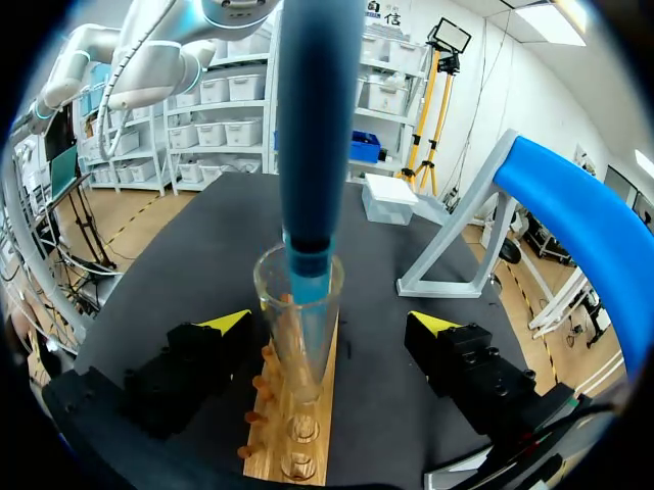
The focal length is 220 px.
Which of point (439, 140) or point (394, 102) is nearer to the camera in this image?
point (394, 102)

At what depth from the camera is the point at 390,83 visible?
116.3cm

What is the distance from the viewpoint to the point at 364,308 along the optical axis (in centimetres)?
28.4

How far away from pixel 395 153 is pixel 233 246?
2.066 metres

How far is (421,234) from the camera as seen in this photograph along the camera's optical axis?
0.452m

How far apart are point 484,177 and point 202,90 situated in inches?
84.88

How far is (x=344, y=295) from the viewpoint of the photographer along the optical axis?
0.985ft

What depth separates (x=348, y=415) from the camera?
16.5 cm

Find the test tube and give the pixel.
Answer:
(297, 328)

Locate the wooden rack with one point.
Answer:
(279, 448)

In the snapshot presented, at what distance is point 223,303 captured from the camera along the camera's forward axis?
0.258 meters

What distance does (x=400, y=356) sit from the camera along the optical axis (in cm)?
22.7

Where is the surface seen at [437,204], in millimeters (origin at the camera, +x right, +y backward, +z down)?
(278, -510, -87)

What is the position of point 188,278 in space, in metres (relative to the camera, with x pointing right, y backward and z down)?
(-0.223, -0.279, 0.063)

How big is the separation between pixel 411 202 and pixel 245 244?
343 millimetres

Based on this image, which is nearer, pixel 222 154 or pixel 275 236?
pixel 275 236

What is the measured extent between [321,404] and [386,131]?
227.7 cm

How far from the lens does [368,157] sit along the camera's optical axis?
158.9cm
